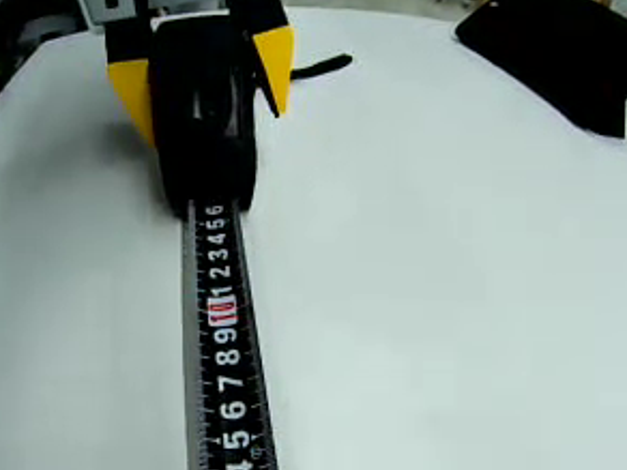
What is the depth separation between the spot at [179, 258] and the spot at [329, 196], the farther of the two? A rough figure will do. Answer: 0.04 m.
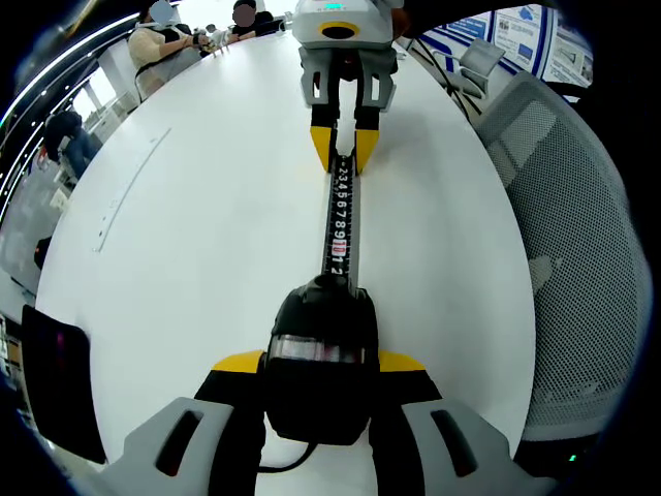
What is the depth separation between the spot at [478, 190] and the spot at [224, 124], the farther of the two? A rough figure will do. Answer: 0.09 m.
